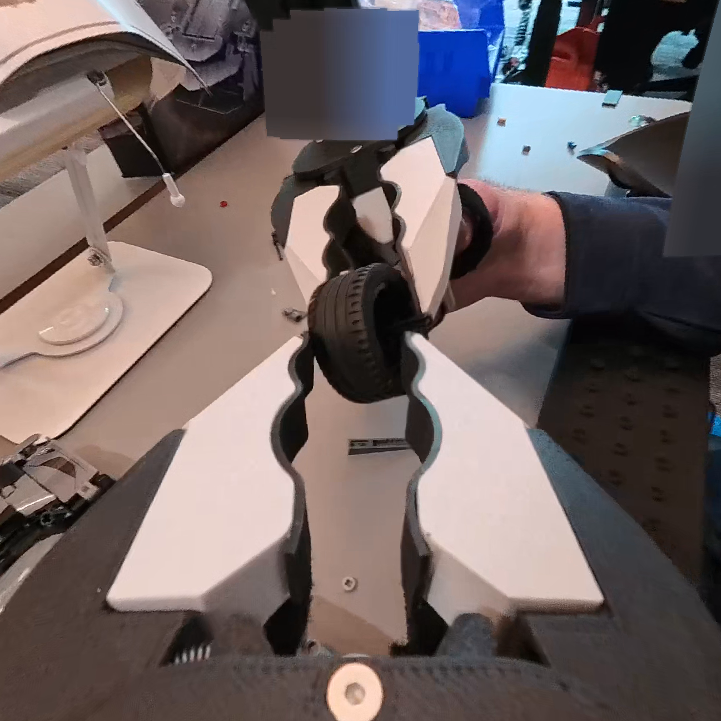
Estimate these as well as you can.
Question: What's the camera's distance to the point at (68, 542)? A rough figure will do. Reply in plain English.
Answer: From the lens, the point at (68, 542) is about 7 centimeters away.

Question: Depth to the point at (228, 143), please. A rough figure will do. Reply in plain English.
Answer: The point at (228, 143) has a depth from the camera of 65 centimeters.

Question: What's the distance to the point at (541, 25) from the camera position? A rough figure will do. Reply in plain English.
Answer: The point at (541, 25) lies at roughly 153 centimeters from the camera.

